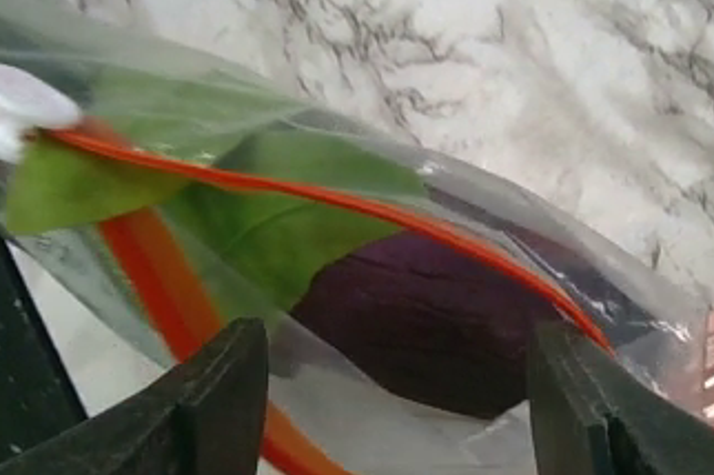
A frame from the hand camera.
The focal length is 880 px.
Should you shift left or right to be lined up with the green leaf @ (65, 187)?
left

Should you shift left or right to be lined up with the white slider @ (12, 105)?
left

How far in front of the end effector tip, along its axis, is the white slider @ (12, 105), in mm? No need to be exact. Digits only.
17

